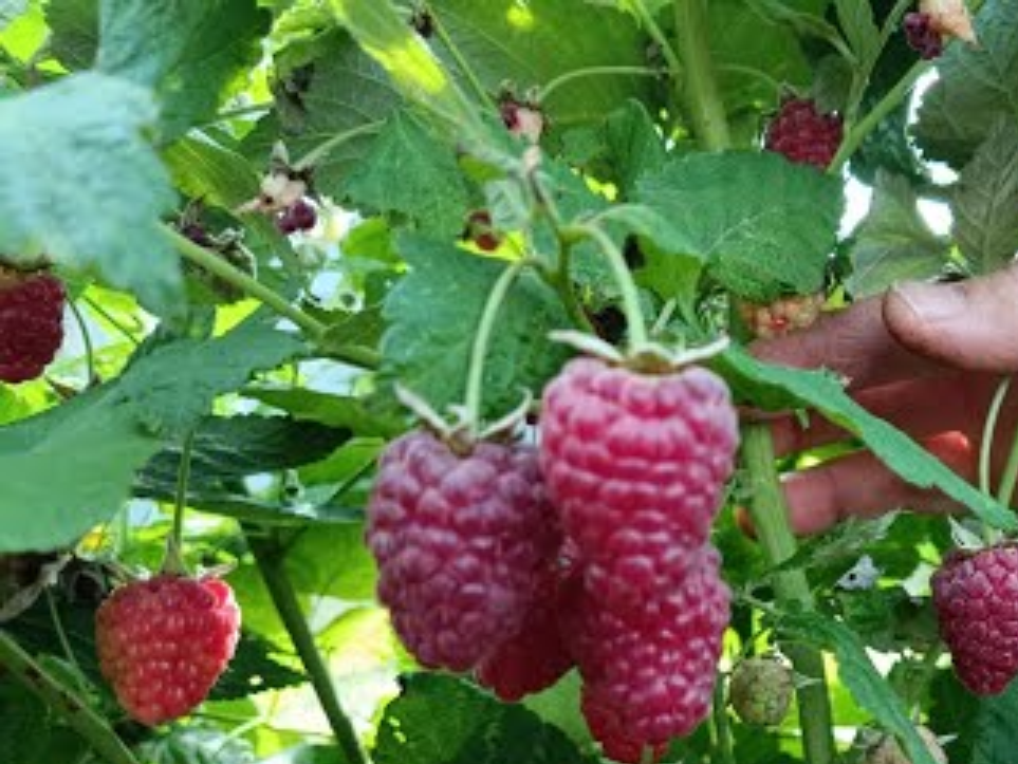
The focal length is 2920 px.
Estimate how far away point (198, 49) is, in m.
0.487
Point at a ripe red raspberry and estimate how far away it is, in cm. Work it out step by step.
Pixel: (635, 470)
Endpoints: (635, 372), (639, 603)
Apparent size = sqrt((639 - 635)^2 + (603 - 372)^2) = 231 px
Actual size: about 3.1 cm
Distance = focal length * actual size / apparent size = 2920 * 3.1 / 231 = 39.2 cm
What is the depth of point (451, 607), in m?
0.396
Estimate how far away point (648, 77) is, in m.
0.579
